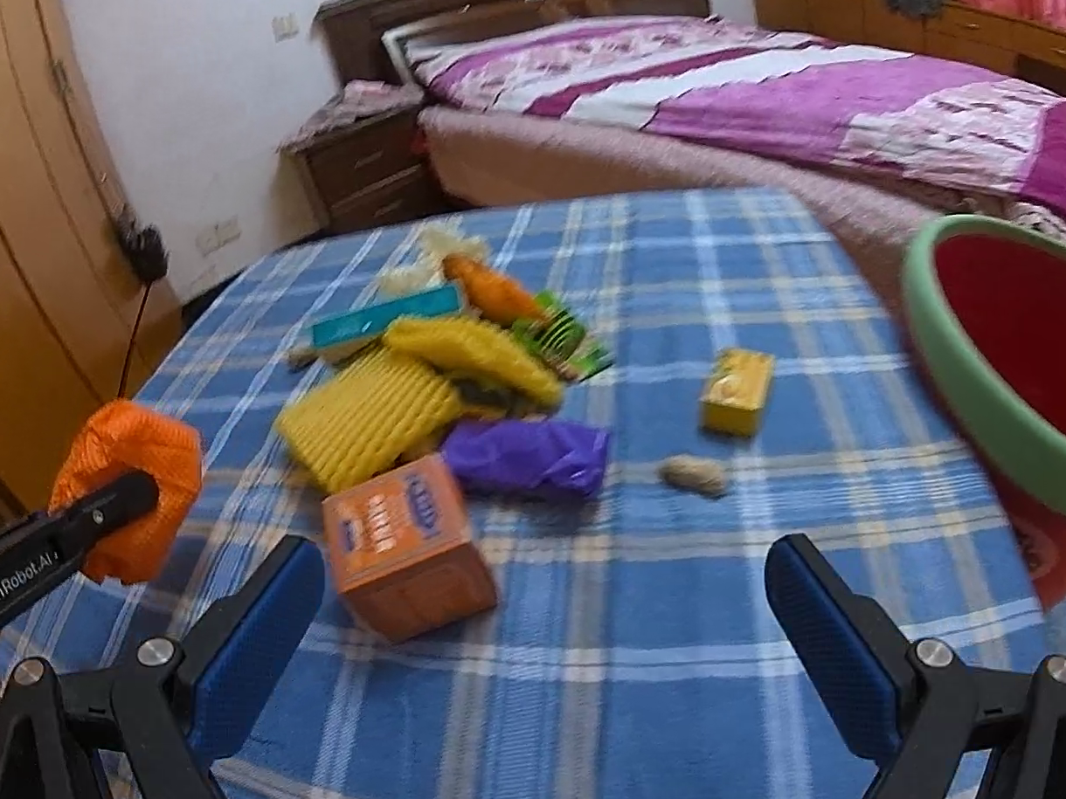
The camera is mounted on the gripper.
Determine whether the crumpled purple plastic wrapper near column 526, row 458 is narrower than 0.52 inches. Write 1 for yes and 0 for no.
0
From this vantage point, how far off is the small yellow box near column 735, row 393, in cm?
About 22.8 centimetres
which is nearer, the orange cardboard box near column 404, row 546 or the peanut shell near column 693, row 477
The orange cardboard box
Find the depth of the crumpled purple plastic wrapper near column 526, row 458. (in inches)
About 8.5 inches
